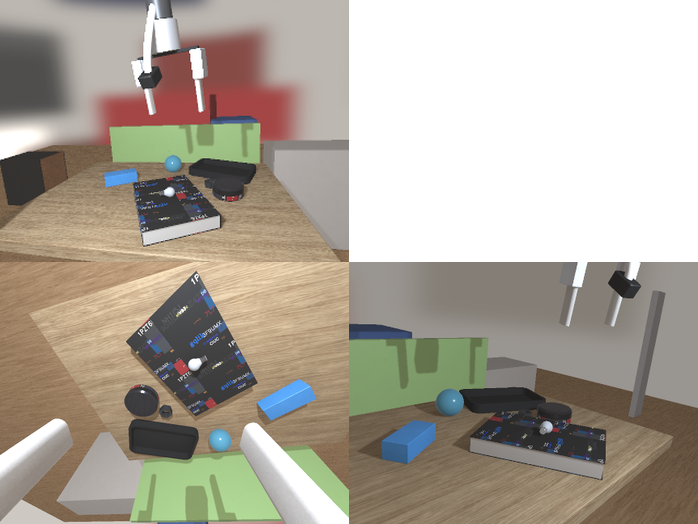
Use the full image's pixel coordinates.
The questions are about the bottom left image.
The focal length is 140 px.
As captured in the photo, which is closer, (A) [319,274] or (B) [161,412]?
(A) [319,274]

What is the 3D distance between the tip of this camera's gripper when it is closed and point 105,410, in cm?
37.4

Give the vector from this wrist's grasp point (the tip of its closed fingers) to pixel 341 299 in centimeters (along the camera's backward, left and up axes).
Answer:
(-15.3, -30.2, 18.9)

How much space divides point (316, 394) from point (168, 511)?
59.4cm

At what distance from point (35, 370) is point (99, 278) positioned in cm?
110.9

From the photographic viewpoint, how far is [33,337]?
46.25 inches

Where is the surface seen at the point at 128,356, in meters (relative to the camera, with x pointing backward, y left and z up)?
(-0.309, 0.105, 0.083)

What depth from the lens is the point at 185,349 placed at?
26.5cm

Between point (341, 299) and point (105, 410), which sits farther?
point (105, 410)

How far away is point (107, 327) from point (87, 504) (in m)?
1.54

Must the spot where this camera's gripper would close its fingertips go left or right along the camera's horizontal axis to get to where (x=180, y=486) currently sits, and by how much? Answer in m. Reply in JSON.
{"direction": "right", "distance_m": 0.037}

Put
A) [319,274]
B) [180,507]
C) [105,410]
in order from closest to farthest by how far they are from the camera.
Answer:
[319,274], [105,410], [180,507]

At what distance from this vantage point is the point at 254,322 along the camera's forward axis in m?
0.26

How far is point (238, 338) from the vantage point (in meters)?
0.28

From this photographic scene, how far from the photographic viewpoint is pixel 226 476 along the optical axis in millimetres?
553

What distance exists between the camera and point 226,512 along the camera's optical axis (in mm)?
461

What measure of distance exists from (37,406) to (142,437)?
75.14 inches

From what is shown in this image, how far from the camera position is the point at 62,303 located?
10.22 inches

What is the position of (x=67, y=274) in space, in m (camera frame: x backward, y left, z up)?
(-0.933, 0.739, 0.818)

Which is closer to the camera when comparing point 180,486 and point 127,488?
point 180,486

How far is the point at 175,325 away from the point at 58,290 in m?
1.29

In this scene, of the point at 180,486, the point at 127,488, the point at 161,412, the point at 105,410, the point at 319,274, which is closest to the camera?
the point at 319,274

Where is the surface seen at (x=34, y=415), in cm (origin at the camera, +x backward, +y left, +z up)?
(-169.2, 175.7, -28.3)

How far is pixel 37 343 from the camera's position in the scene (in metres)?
1.20

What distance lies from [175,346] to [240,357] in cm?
13.0

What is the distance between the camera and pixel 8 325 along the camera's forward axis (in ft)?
3.70

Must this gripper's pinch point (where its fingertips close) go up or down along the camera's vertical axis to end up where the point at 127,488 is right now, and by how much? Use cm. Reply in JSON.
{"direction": "down", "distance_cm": 76.9}
